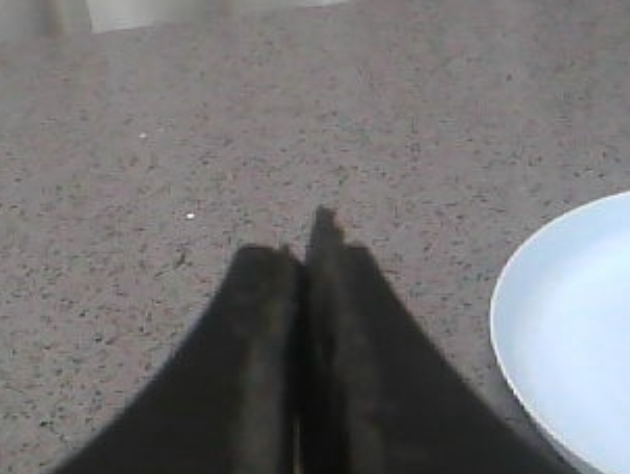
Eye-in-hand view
<question>What's the straight distance from the spot at pixel column 304, row 287 over to the spot at pixel column 356, row 389, in centimetres?</question>
<answer>3.0 centimetres</answer>
<question>Camera distance of the spot at pixel column 302, row 7, in centimetres?</question>
<answer>74.7 centimetres</answer>
<question>From the spot at pixel column 570, row 456, how far is the spot at pixel column 506, row 364, in centimetres?</question>
<answer>4.2 centimetres</answer>
<question>Determine whether the spot at pixel column 11, row 287 or the spot at pixel column 506, row 364 is closer to the camera.</question>
<answer>the spot at pixel column 506, row 364</answer>
<question>How far is the spot at pixel column 304, row 287 from where the picture was taken, in centimetres?</question>
<answer>11.7 centimetres</answer>
